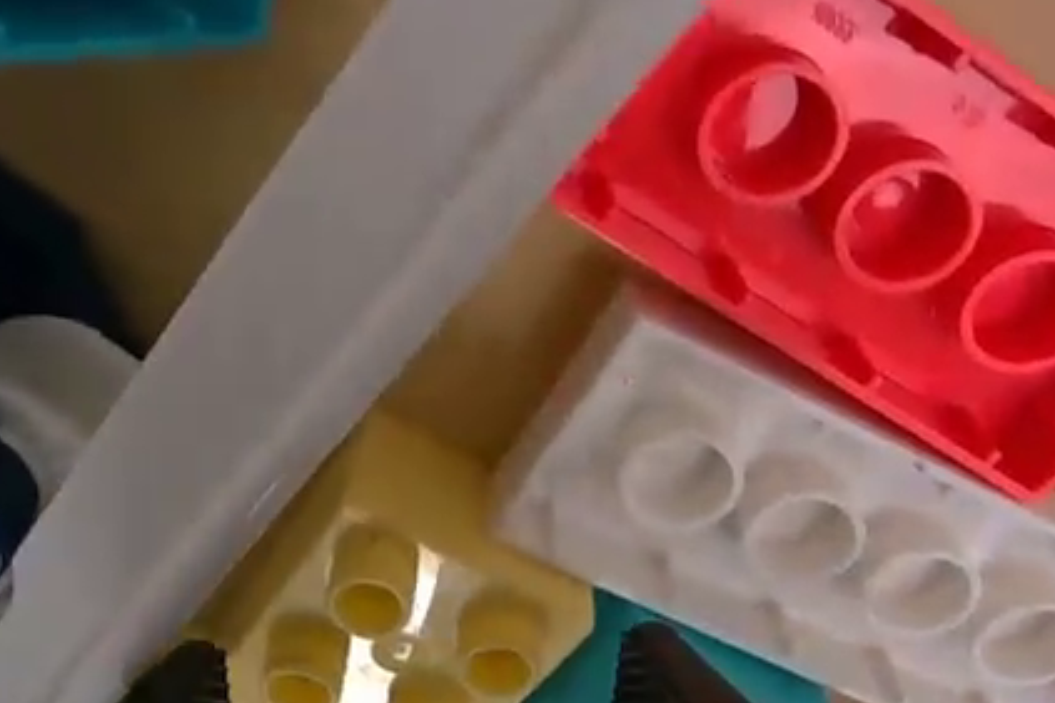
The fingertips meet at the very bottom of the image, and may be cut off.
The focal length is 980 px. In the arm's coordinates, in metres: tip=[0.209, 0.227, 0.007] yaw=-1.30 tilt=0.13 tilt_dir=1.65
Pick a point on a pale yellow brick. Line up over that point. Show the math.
Pale yellow brick: pixel (460, 636)
Going straight down, the gripper lands at: (439, 594)
Error right in the picture: about 0.003 m
Error up in the picture: about -0.006 m
Picture right, in the arm's axes = (cos(yaw), sin(yaw)) = (cos(-1.30), sin(-1.30)) = (0.267, -0.964)
Picture up, in the arm's axes = (-sin(yaw), cos(yaw)) = (0.964, 0.267)
Move = error right * picture right + error up * picture up = 0.003 * (0.267, -0.964) + (-0.006) * (0.964, 0.267) = (-0.005, -0.004) m
Goal = tip + move = (0.209, 0.227) + (-0.005, -0.004) = (0.204, 0.223) m
Distance to move = sqrt((-0.005)^2 + (-0.004)^2) = 0.006 m
Lined up to begin with (within 0.02 m)? 0.006 < 0.02, so yes
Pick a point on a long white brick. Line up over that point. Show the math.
Long white brick: pixel (796, 534)
Going straight down, the gripper lands at: (439, 594)
Error right in the picture: about 0.040 m
Error up in the picture: about 0.005 m
Picture right, in the arm's axes = (cos(yaw), sin(yaw)) = (cos(-1.30), sin(-1.30)) = (0.267, -0.964)
Picture up, in the arm's axes = (-sin(yaw), cos(yaw)) = (0.964, 0.267)
Move = error right * picture right + error up * picture up = 0.040 * (0.267, -0.964) + 0.005 * (0.964, 0.267) = (0.015, -0.037) m
Goal = tip + move = (0.209, 0.227) + (0.015, -0.037) = (0.224, 0.190) m
Distance to move = sqrt(0.015^2 + (-0.037)^2) = 0.040 m
Lined up to begin with (within 0.02 m)? 0.040 >= 0.02, so no
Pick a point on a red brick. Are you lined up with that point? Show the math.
Red brick: pixel (909, 213)
Going straight down, the gripper lands at: (439, 594)
Error right in the picture: about 0.045 m
Error up in the picture: about 0.042 m
Picture right, in the arm's axes = (cos(yaw), sin(yaw)) = (cos(-1.30), sin(-1.30)) = (0.267, -0.964)
Picture up, in the arm's axes = (-sin(yaw), cos(yaw)) = (0.964, 0.267)
Move = error right * picture right + error up * picture up = 0.045 * (0.267, -0.964) + 0.042 * (0.964, 0.267) = (0.053, -0.032) m
Goal = tip + move = (0.209, 0.227) + (0.053, -0.032) = (0.262, 0.195) m
Distance to move = sqrt(0.053^2 + (-0.032)^2) = 0.062 m
Lined up (within 0.02 m)? 0.062 >= 0.02, so no
